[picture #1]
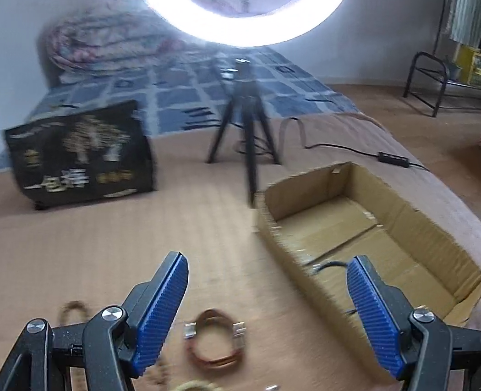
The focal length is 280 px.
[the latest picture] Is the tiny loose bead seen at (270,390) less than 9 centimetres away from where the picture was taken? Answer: No
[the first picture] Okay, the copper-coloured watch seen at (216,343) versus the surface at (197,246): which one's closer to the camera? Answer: The copper-coloured watch seen at (216,343)
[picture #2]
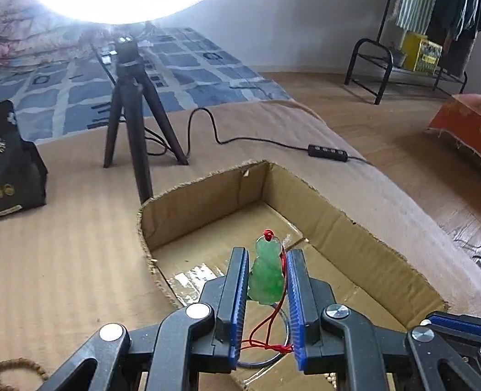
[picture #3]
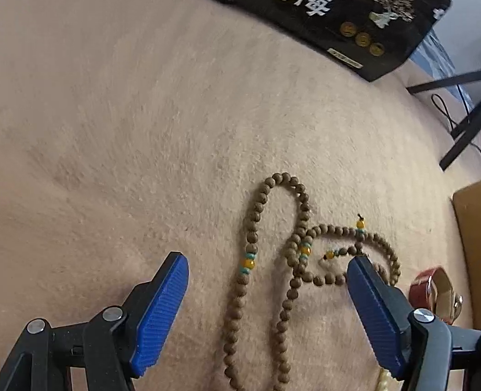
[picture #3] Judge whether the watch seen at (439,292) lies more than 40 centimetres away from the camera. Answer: No
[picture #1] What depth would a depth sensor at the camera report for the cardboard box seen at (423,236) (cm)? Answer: 30.2 centimetres
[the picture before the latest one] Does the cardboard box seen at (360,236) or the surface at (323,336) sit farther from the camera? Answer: The cardboard box seen at (360,236)
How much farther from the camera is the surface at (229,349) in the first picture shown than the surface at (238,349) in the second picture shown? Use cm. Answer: 17.7 centimetres
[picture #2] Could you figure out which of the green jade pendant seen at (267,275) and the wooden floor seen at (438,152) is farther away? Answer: The wooden floor
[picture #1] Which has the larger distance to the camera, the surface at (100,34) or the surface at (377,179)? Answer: The surface at (100,34)
